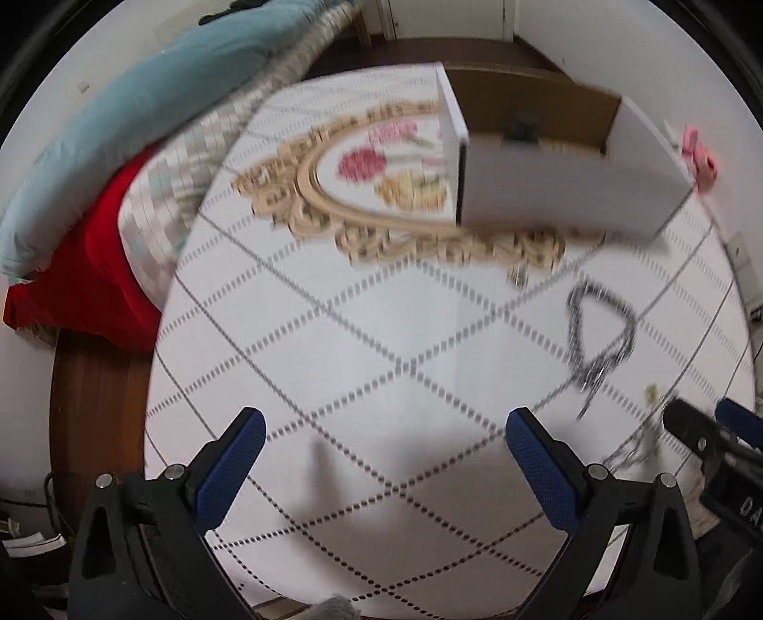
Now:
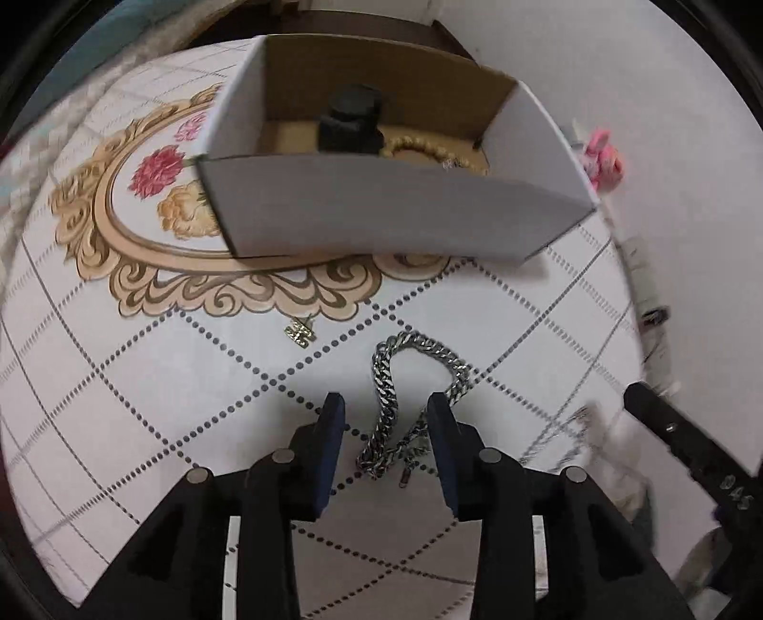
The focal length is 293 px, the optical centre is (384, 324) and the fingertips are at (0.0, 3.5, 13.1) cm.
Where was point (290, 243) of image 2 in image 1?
[504, 211]
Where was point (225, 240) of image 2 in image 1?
[456, 209]
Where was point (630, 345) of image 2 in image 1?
[737, 315]
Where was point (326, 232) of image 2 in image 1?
[531, 203]
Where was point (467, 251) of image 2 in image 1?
[615, 226]
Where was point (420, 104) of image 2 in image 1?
[559, 119]
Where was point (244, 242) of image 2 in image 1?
[471, 211]
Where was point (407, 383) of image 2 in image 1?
[592, 321]
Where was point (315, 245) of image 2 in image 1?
[520, 215]
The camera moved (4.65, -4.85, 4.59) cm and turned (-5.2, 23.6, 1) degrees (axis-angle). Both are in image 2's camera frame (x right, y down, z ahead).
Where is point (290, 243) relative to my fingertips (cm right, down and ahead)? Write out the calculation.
Match in image 1: (504, 211)
Lens distortion: too large to triangulate
Estimated depth ≈ 12.5 cm
Right of the camera ≈ -4.3 cm
Down from the camera ≈ -3.7 cm
Offset = (right, down, depth) - fingertips = (-4.3, -3.7, 12.5) - (0.0, 3.5, 13.1) = (-4.3, -7.2, -0.6) cm
Between the fingers? no
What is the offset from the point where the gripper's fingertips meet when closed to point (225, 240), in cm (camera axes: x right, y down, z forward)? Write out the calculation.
Match in image 1: (456, 209)
Lens distortion: too large to triangulate
Estimated depth ≈ 11.3 cm
Right of the camera ≈ -7.1 cm
Down from the camera ≈ -3.7 cm
Offset = (right, down, depth) - fingertips = (-7.1, -3.7, 11.3) - (0.0, 3.5, 13.1) = (-7.1, -7.2, -1.8) cm
Between the fingers? no
